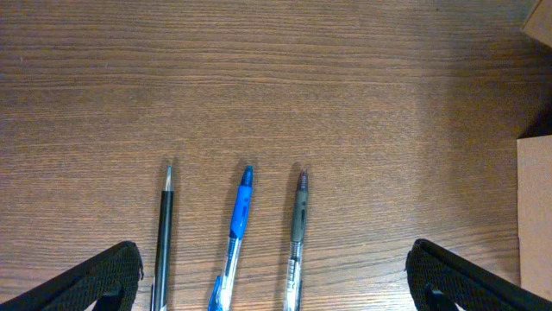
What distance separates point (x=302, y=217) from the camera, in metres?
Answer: 0.224 metres
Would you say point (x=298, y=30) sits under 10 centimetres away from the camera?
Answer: No
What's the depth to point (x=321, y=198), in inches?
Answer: 9.2 inches
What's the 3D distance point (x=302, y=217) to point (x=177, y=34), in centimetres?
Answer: 18.3 centimetres
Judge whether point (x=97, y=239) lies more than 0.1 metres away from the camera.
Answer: Yes
